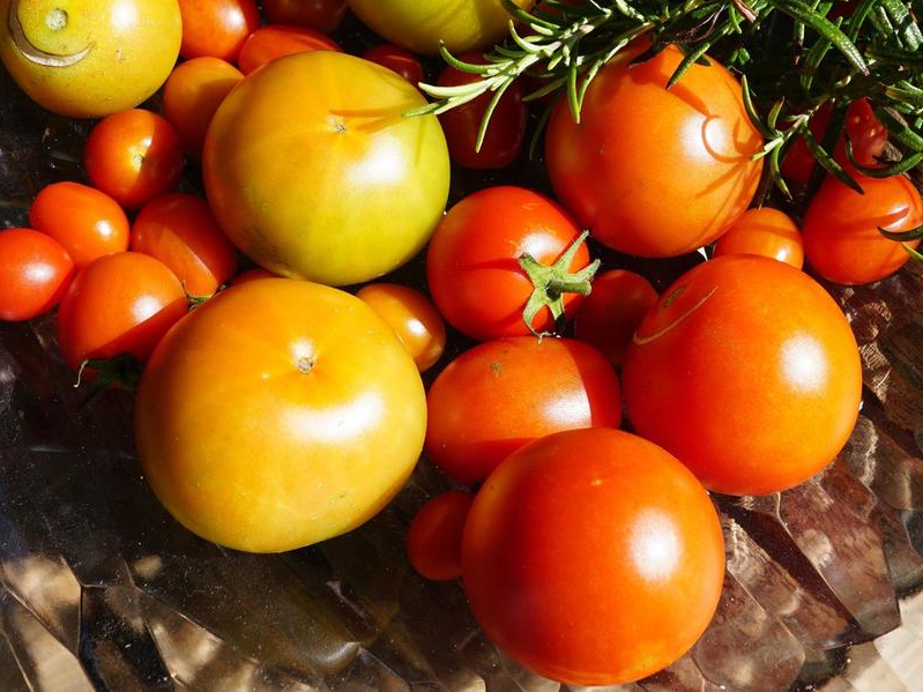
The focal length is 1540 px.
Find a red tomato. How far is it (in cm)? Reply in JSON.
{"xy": [745, 374], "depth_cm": 36.8}
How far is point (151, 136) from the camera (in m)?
0.408
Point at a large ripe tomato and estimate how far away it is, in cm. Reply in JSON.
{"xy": [278, 416], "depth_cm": 34.8}
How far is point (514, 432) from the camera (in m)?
0.374
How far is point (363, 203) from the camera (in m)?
0.380
